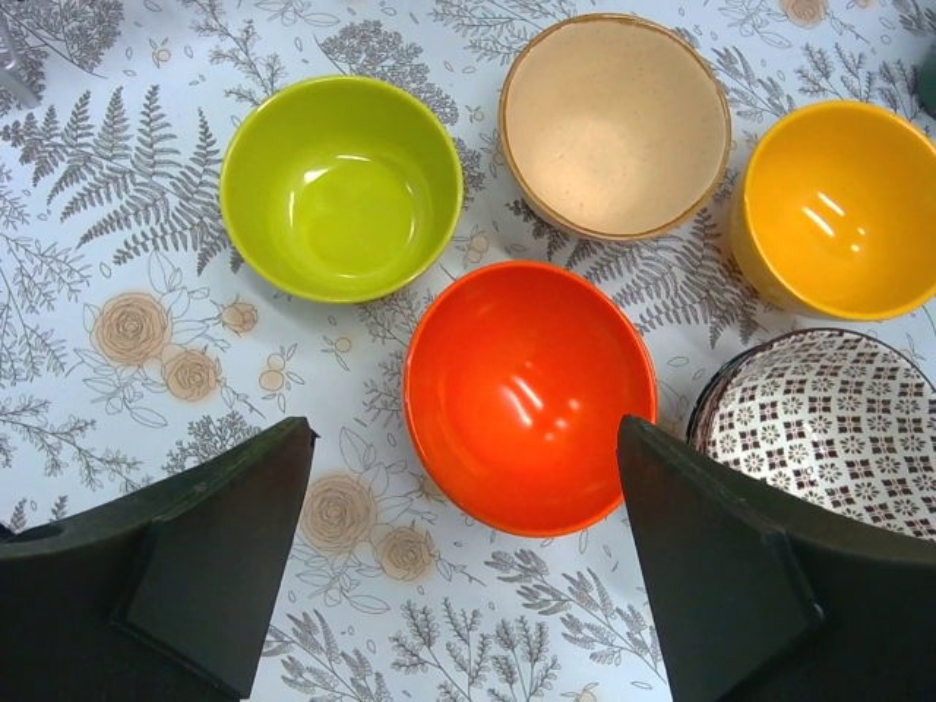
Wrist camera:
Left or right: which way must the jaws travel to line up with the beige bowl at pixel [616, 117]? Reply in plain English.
Right!
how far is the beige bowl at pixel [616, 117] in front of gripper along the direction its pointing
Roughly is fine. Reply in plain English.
Something like 22 centimetres.
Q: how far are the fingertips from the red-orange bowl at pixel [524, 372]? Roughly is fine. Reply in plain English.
14 centimetres away.
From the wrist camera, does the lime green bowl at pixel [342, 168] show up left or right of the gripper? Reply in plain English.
Easy: left.
